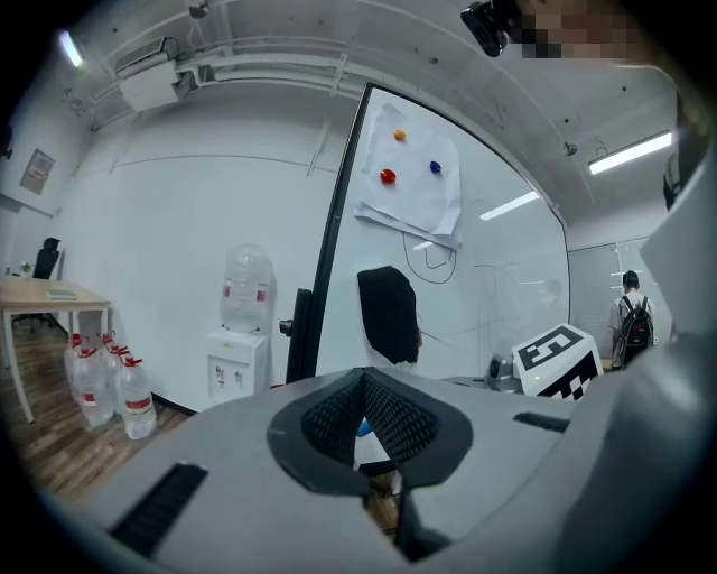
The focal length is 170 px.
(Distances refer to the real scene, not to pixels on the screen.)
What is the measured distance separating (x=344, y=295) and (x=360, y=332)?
2.34 inches

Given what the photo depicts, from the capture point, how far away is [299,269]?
1.06m

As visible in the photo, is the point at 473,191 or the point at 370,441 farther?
the point at 473,191

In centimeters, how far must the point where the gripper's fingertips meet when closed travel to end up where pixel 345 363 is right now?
14.3

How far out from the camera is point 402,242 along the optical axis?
0.27 metres

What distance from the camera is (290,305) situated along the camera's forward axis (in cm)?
101.5

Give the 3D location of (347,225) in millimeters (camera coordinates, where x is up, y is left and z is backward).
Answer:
(91, 18, -249)

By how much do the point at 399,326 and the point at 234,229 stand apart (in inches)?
49.72

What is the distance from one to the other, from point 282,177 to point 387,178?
4.021 ft

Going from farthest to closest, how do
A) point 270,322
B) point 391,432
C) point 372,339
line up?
1. point 270,322
2. point 372,339
3. point 391,432

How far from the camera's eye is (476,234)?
32.4cm

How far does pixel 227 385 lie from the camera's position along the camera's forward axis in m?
0.70

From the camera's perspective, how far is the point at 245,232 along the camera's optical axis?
0.99m

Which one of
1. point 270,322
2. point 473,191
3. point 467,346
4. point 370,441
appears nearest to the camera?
point 370,441

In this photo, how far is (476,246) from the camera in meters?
0.32

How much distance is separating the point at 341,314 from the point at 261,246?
996mm

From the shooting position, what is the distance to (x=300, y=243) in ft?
3.54

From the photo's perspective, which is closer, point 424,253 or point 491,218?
point 424,253

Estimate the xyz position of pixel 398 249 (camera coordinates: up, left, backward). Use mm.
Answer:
(59, -63, -269)

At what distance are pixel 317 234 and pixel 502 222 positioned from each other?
102.6 cm

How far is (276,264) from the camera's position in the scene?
1020 millimetres

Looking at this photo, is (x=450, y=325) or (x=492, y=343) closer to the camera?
(x=450, y=325)

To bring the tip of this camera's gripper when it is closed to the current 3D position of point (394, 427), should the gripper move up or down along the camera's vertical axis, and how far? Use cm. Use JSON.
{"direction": "down", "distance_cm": 1.8}

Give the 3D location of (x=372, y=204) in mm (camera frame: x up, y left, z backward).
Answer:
(130, -20, -255)

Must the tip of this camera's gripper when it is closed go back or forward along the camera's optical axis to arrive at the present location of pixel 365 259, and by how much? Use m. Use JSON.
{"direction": "forward", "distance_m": 0.144}

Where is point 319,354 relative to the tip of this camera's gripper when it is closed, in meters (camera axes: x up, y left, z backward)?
(-0.046, 0.065, -0.118)

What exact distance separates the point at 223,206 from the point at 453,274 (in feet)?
4.75
